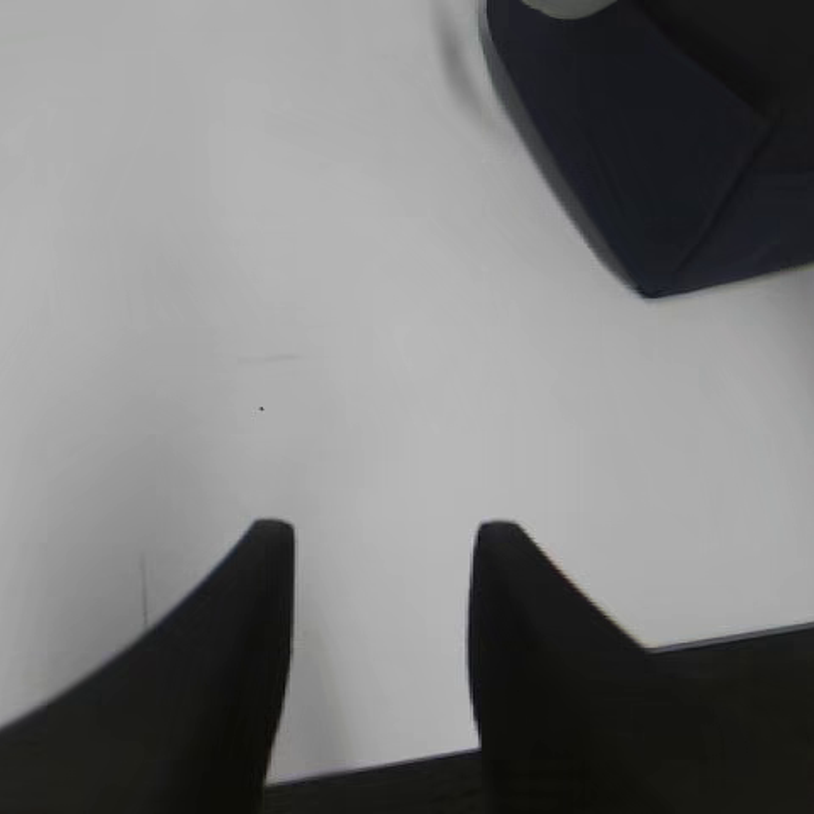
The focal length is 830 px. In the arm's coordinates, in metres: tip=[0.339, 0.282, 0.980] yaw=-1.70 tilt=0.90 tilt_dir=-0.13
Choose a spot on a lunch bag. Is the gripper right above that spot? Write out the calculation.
Lunch bag: at (697, 153)
Spot straight below the gripper: (379, 769)
Gap right in the picture: about 0.134 m
Gap up in the picture: about 0.231 m
Picture right, in the arm's axes = (cos(yaw), sin(yaw)) = (cos(-1.70), sin(-1.70)) = (-0.129, -0.992)
Picture up, in the arm's axes = (-sin(yaw), cos(yaw)) = (0.992, -0.129)
Move = gap right * picture right + gap up * picture up = 0.134 * (-0.129, -0.992) + 0.231 * (0.992, -0.129) = (0.212, -0.163) m
New position = tip + move = (0.339, 0.282) + (0.212, -0.163) = (0.551, 0.119) m
Distance to move = sqrt(0.212^2 + (-0.163)^2) = 0.267 m
Lined up (within 0.02 m)? 0.267 >= 0.02, so no
